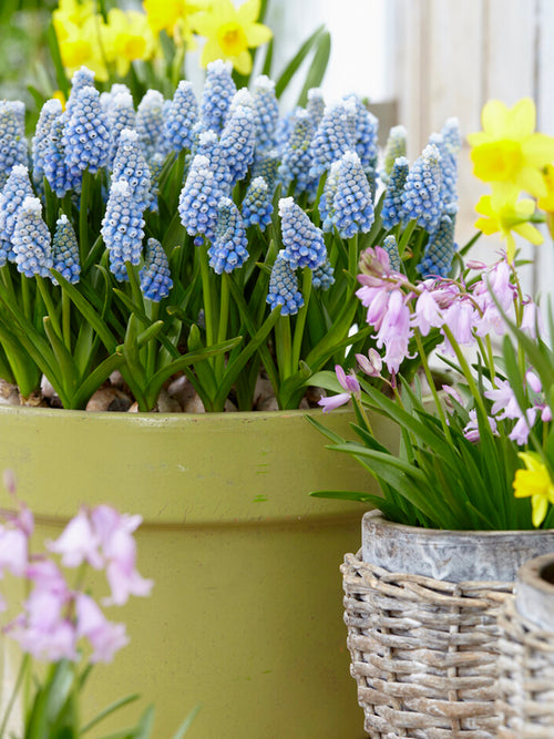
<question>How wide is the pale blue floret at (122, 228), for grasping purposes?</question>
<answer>2.6 cm</answer>
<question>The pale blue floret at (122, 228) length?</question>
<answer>6.0 cm</answer>
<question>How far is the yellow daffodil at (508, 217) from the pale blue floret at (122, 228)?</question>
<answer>25.2 cm</answer>
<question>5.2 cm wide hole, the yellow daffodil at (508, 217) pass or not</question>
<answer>yes</answer>
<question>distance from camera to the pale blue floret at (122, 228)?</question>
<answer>87.1 cm</answer>
